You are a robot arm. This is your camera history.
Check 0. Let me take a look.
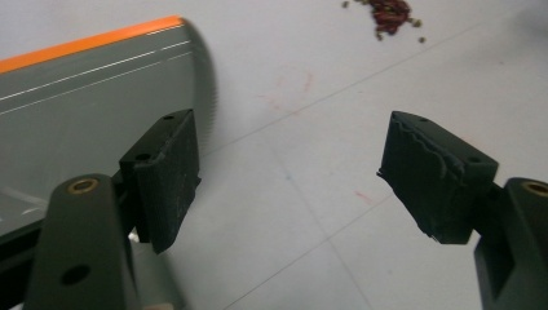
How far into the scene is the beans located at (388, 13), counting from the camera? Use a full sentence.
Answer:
The camera depth at the beans located at (388, 13) is 272 millimeters.
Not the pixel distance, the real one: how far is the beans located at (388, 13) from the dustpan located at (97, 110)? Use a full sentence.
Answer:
Measured point to point, the beans located at (388, 13) and the dustpan located at (97, 110) are 269 millimeters apart.
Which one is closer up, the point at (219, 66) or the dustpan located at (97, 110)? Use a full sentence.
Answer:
Out of the point at (219, 66) and the dustpan located at (97, 110), closest to the camera is the dustpan located at (97, 110).
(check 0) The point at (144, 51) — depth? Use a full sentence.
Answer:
The camera's distance to the point at (144, 51) comes out to 216 millimeters.
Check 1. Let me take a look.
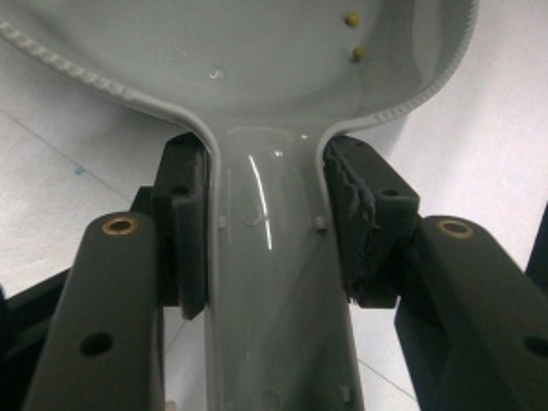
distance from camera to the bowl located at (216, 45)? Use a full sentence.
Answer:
In camera coordinates, the bowl located at (216, 45) has a depth of 130 millimeters.
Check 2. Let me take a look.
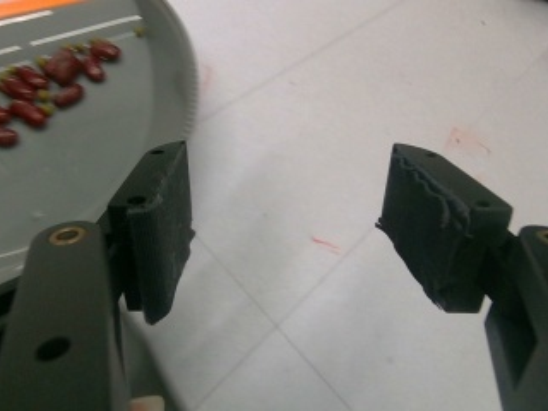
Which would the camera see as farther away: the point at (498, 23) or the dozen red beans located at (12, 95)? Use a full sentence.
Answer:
As for the point at (498, 23) and the dozen red beans located at (12, 95), the farther away is the point at (498, 23).
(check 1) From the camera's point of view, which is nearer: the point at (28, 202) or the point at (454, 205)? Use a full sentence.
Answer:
Of the two, the point at (28, 202) and the point at (454, 205), the one nearest the camera is the point at (28, 202).
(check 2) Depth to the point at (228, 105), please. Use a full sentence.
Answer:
The point at (228, 105) lies at roughly 185 millimeters from the camera.
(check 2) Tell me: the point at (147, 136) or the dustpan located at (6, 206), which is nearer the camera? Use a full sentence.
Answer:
In the depth comparison of the point at (147, 136) and the dustpan located at (6, 206), the closer one is the dustpan located at (6, 206).
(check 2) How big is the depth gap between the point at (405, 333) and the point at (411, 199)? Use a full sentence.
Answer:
The range offset of the point at (405, 333) beyond the point at (411, 199) is 58 millimeters.
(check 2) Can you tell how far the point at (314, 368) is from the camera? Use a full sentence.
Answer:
Relative to the camera, the point at (314, 368) sits at a depth of 141 millimeters.
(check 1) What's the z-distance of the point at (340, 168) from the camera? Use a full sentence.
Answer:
In camera coordinates, the point at (340, 168) has a depth of 93 millimeters.
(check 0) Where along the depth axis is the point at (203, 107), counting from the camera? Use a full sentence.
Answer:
In camera coordinates, the point at (203, 107) has a depth of 209 millimeters.
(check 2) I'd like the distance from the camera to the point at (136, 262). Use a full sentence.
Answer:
Judging by eye, the point at (136, 262) is 78 millimeters from the camera.
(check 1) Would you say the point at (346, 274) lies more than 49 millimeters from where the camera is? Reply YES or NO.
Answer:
YES
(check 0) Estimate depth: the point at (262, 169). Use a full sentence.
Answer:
The camera is separated from the point at (262, 169) by 201 millimeters.
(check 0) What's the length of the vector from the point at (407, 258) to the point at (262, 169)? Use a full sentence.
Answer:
The point at (262, 169) lies at a distance from the point at (407, 258) of about 119 millimeters.
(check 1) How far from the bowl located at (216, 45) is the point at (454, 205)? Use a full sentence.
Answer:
The straight-line distance between the point at (454, 205) and the bowl located at (216, 45) is 109 millimeters.
